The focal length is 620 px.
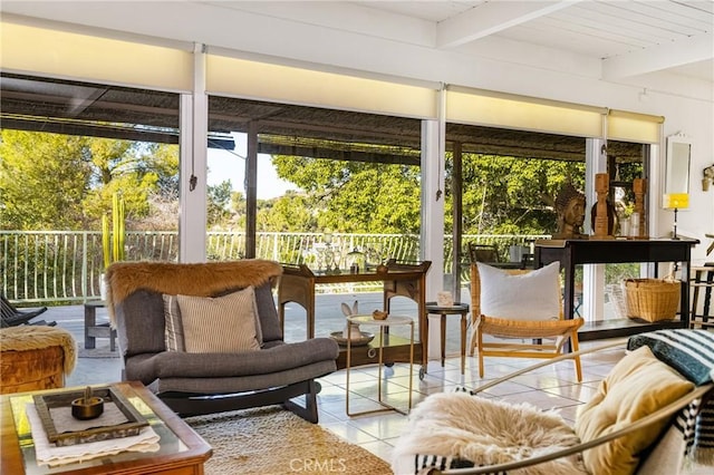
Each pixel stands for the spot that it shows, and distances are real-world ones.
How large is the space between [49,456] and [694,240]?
6158mm

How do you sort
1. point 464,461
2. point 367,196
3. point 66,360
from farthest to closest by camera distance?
point 367,196 > point 66,360 > point 464,461

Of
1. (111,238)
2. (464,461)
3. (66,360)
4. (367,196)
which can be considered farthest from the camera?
(367,196)

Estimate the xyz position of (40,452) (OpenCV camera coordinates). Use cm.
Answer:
(-96, 66, 189)

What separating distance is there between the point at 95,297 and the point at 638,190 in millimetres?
4989

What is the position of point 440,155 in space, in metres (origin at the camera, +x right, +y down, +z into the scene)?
(0.71, -0.70, 5.28)

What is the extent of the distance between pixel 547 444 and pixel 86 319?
310 cm

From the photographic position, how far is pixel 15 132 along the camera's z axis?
3.72 meters

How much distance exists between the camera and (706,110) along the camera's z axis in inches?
275

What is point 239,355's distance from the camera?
3.10 meters

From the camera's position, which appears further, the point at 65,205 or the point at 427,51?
the point at 427,51

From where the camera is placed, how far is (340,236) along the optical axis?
16.0 ft

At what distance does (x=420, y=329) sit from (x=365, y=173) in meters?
1.35

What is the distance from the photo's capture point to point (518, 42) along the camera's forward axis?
18.2ft

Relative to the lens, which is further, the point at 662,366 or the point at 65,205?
the point at 65,205

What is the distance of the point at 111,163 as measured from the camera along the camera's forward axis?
158 inches

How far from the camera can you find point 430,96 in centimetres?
514

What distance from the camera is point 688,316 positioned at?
237 inches

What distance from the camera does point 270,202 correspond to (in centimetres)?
459

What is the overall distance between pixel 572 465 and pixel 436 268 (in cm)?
351

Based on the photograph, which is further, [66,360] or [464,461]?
[66,360]

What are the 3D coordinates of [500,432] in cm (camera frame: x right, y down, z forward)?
(48, 65, 206)

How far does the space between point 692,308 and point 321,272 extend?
458cm
